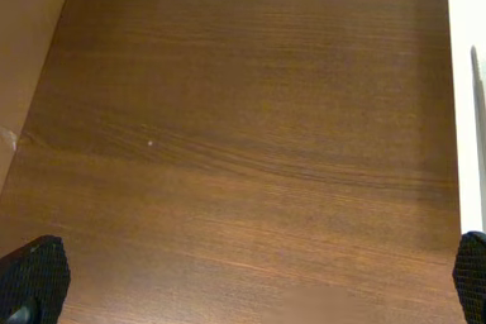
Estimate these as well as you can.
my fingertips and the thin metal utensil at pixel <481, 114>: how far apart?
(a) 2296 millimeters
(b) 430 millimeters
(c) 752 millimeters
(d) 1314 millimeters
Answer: b
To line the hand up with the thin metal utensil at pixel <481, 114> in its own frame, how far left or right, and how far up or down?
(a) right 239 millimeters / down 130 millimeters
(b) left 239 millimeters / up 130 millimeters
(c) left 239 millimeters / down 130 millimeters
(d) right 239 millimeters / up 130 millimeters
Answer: a
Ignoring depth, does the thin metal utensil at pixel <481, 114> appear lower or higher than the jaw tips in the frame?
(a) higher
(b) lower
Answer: a
